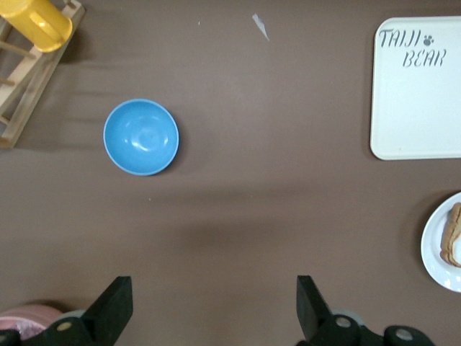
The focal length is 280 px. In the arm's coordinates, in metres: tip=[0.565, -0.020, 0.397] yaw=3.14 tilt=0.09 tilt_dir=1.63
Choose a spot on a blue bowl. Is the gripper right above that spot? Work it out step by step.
Blue bowl: pixel (141, 135)
Spot straight below the gripper: (226, 172)
Offset right in the picture ~ -0.159 m
Offset up in the picture ~ 0.078 m
Picture right, in the arm's axes = (cos(yaw), sin(yaw)) = (cos(3.14), sin(3.14)) = (-1.000, 0.002)
Picture up, in the arm's axes = (-sin(yaw), cos(yaw)) = (-0.002, -1.000)
Move = offset right * picture right + offset up * picture up = -0.159 * (-1.000, 0.002) + 0.078 * (-0.002, -1.000) = (0.159, -0.078) m
Goal = tip + move = (0.565, -0.020) + (0.159, -0.078) = (0.724, -0.098) m
Length of the move = sqrt(0.159**2 + (-0.078)**2) = 0.177 m
Lined up (within 0.02 m)? 0.177 >= 0.02, so no
